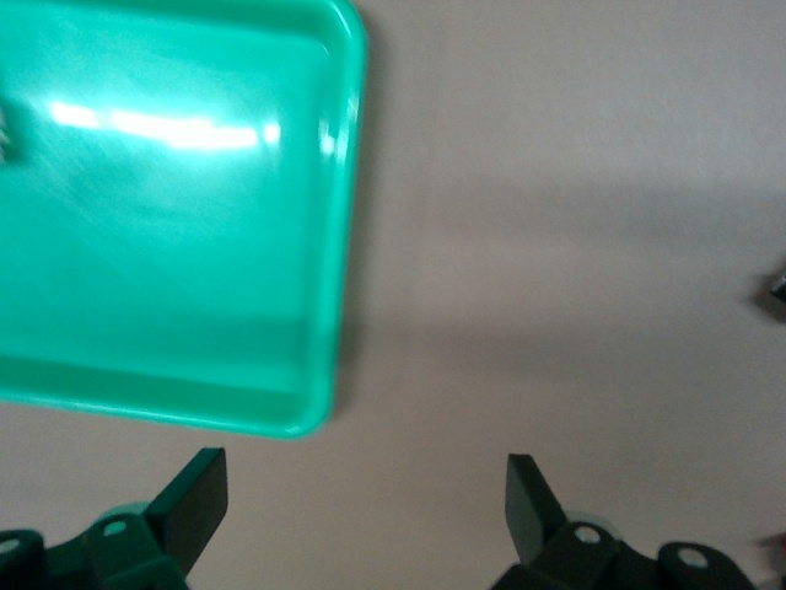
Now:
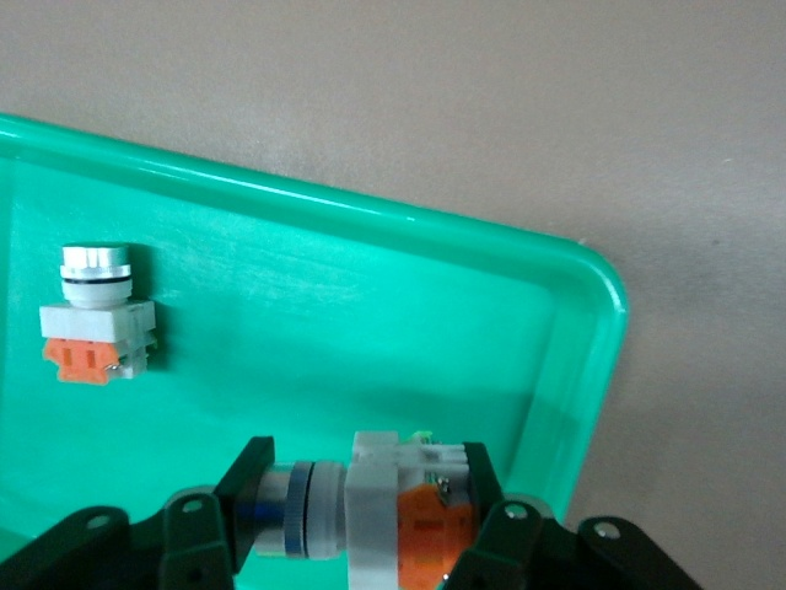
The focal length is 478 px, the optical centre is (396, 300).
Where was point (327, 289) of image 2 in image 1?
[143, 68]
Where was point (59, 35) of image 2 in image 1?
out of view
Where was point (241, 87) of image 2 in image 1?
out of view
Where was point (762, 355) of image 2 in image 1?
[484, 78]
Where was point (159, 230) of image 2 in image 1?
out of view
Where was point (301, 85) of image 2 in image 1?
out of view
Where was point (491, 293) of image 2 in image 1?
[275, 52]
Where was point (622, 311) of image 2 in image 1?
[355, 33]
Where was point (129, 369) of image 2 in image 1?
out of view
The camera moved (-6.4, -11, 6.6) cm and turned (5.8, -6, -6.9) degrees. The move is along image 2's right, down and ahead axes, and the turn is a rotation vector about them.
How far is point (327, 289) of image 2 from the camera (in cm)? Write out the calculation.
Match in image 1: (143, 68)
Lens distortion: small
With the camera's turn undone = (143, 68) rotated by (-5.8, 6, 6.9) degrees = (237, 111)
Parallax in y = 111 - 289 = -178 px
Pixels from centre = 111 - 300 = -189 px
Depth = (focal length × move down - pixels from centre × move ahead) / parallax = (478 × (-11) - (-189) × 6.6) / (-178) = (-5258 - (-1247.4)) / (-178) = -4010.6 / (-178) = 22.5 cm
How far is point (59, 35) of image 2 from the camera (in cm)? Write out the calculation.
Match in image 1: out of view, so can't triangulate
Depth ≈ 21.9 cm
